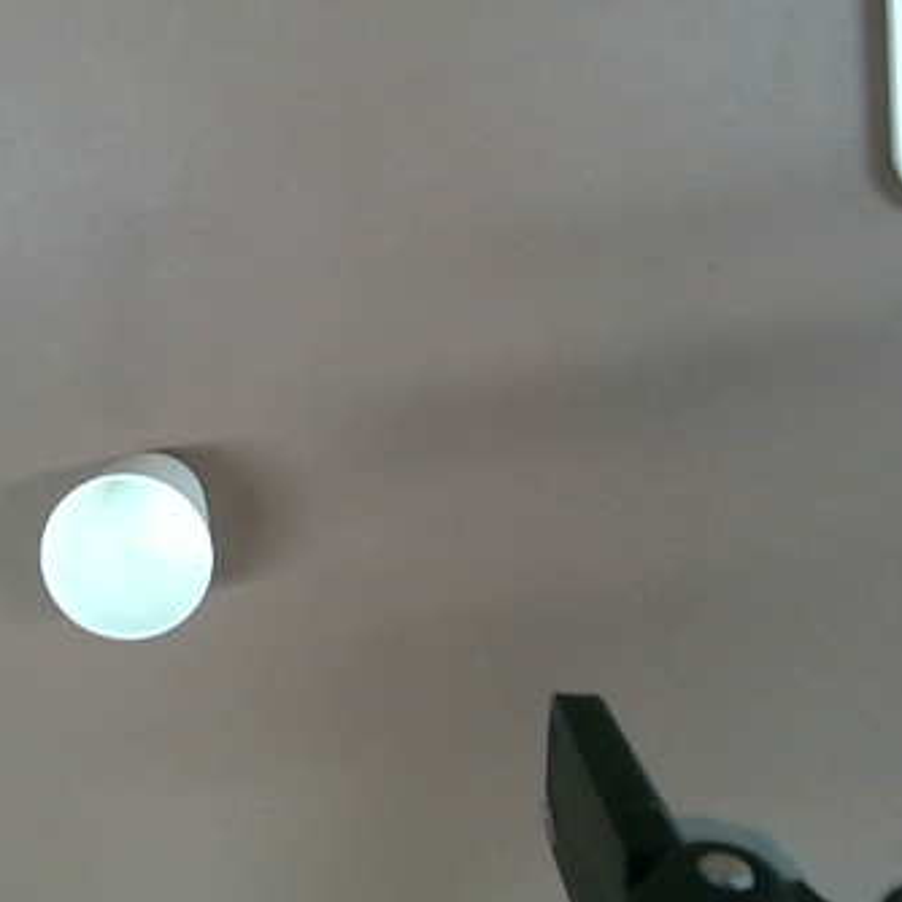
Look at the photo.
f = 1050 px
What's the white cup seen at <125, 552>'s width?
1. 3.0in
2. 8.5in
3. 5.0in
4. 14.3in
1
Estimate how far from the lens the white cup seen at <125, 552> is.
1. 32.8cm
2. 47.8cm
2
